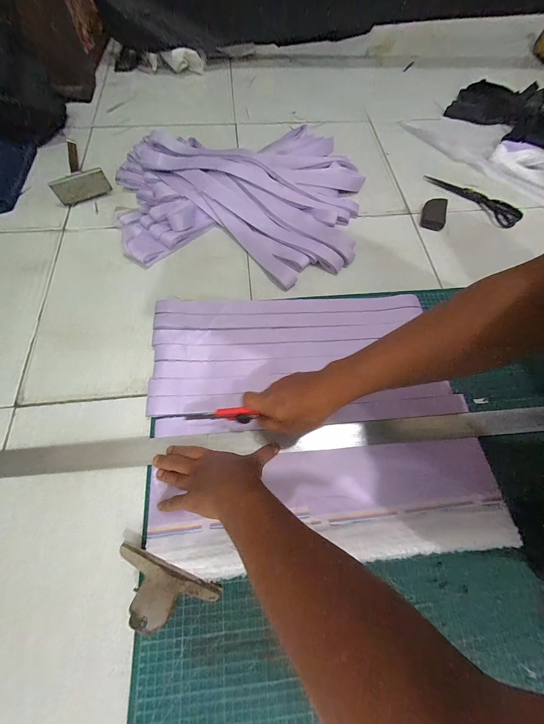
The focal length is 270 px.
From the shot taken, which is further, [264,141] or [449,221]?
[264,141]

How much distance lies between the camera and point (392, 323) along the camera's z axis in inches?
19.73

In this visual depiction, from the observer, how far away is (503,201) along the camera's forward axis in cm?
66.1

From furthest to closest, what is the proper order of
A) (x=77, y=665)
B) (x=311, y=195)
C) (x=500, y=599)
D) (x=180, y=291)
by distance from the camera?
(x=311, y=195) → (x=180, y=291) → (x=500, y=599) → (x=77, y=665)

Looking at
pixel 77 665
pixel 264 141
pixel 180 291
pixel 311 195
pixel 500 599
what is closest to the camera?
pixel 77 665

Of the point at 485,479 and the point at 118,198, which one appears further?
the point at 118,198

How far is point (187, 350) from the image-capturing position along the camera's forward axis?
46.1 centimetres

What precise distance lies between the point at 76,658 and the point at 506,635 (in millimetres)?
526

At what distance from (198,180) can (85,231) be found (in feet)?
0.859

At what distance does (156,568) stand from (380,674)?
0.957ft

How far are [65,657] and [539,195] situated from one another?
4.146 feet

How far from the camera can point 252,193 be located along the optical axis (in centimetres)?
57.2

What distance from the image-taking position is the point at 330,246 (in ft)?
1.813

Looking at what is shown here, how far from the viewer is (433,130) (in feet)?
2.491

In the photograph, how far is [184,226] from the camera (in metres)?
0.563

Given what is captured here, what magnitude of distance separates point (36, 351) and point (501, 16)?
1.678 metres

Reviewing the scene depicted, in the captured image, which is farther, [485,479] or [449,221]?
[449,221]

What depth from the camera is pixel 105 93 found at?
29.91 inches

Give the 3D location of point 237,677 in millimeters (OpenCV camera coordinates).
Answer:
(-41, 374, 317)

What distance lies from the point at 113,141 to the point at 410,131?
0.823 m

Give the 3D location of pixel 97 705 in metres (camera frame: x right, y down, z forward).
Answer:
(-0.199, 0.390, 0.303)

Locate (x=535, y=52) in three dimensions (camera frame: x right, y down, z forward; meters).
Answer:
(0.996, -1.172, 1.011)

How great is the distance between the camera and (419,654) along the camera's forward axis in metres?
0.158
